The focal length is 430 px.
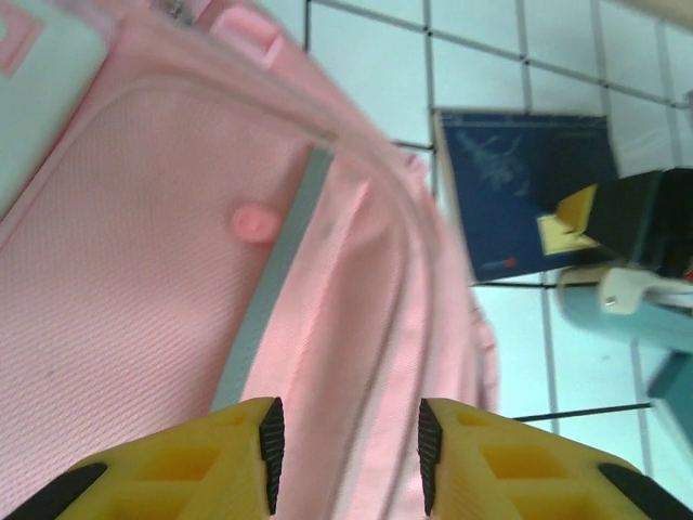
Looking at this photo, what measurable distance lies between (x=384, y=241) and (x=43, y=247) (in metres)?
0.18

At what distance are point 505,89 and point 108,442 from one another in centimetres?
37.4

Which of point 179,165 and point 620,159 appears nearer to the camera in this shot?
point 179,165

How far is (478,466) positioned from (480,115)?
32.9cm

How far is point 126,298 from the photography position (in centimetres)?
21.7

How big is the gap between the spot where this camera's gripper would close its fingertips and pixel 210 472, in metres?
0.04

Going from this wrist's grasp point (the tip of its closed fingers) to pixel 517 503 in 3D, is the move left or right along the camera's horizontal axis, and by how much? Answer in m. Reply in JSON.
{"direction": "right", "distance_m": 0.022}

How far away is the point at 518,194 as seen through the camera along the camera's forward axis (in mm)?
343

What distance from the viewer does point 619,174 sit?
39.8 cm

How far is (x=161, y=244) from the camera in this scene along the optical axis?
230 millimetres

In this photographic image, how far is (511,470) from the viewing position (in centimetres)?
7.3

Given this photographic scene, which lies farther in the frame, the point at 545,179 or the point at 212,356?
the point at 545,179

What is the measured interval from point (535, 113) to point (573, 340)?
195 mm

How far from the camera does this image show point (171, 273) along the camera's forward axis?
0.23m

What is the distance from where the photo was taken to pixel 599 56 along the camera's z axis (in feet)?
1.37

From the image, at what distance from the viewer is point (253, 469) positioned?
0.07 metres

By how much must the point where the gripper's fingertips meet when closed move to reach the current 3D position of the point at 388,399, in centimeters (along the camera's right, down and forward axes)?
(2.4, 4.6, 15.6)

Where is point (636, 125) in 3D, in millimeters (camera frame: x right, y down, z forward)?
(290, -137, 421)

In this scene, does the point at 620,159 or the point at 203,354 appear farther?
the point at 620,159

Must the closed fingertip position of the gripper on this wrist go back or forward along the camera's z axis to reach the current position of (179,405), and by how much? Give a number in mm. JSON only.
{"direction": "forward", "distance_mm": 123}

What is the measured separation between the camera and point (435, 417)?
0.08 metres

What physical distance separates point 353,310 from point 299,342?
0.122 ft

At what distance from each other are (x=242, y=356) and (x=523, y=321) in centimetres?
21.7

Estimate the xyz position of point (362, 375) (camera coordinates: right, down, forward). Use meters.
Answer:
(0.010, 0.065, 0.247)

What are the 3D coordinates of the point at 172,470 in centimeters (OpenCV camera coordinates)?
(-2.9, 3.5, 7.1)
